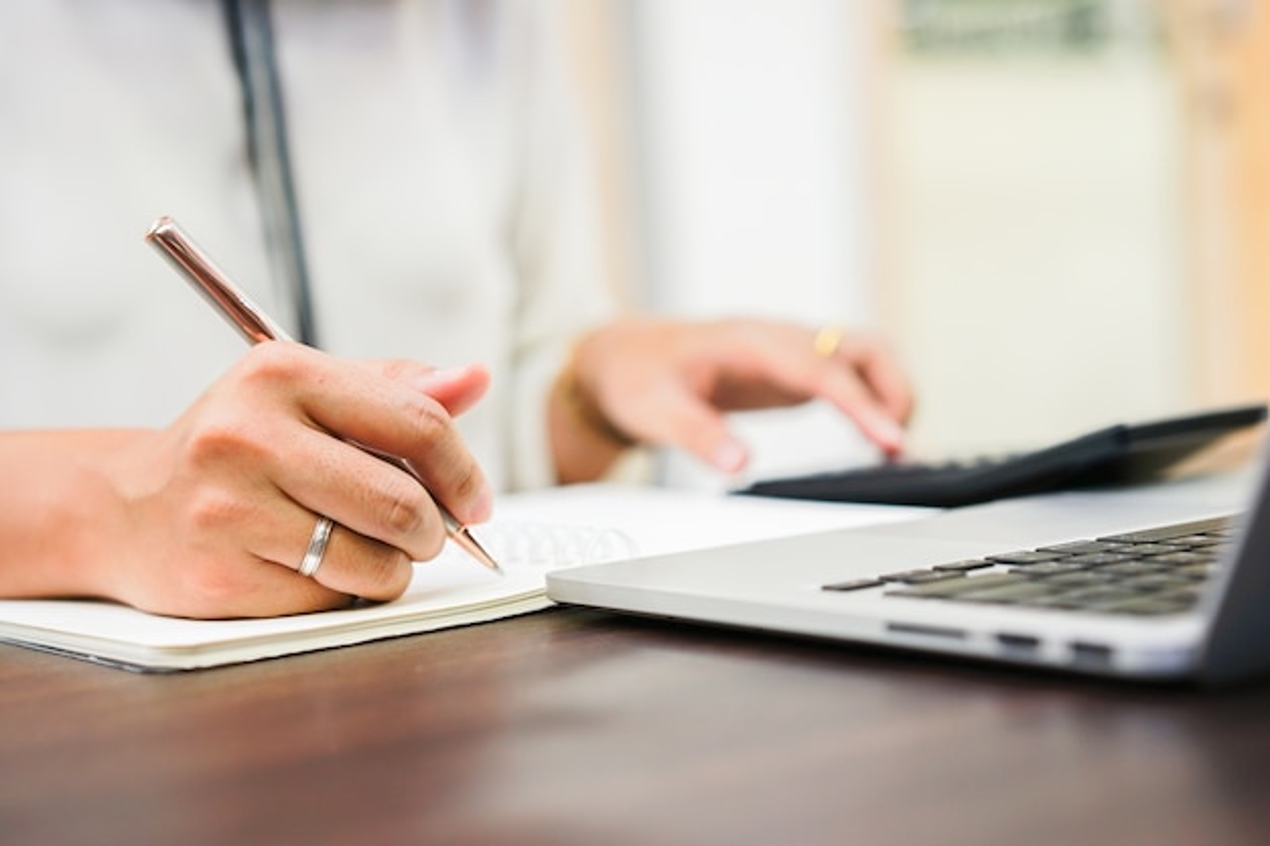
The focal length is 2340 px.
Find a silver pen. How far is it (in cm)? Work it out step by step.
Location: (272, 331)
Endpoints: (155, 222), (500, 571)
Apparent size = √((500 - 155)² + (571 - 222)²) = 491 px
True size ≈ 14.5 cm
Depth = focal length × true size / apparent size = 2340 × 14.5 / 491 = 69.1 cm
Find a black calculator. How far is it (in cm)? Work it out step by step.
Location: (1021, 469)
Endpoints: (745, 494), (1264, 416)
Apparent size = √((1264 - 745)² + (494 - 416)²) = 525 px
True size ≈ 19.0 cm
Depth = focal length × true size / apparent size = 2340 × 19.0 / 525 = 84.7 cm
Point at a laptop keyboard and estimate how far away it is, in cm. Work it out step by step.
Location: (1080, 575)
Endpoints: (824, 587), (1218, 558)
Apparent size = √((1218 - 824)² + (587 - 558)²) = 395 px
True size ≈ 9.9 cm
Depth = focal length × true size / apparent size = 2340 × 9.9 / 395 = 58.6 cm
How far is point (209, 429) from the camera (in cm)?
65.4
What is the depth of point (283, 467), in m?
0.650
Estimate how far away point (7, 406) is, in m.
1.129
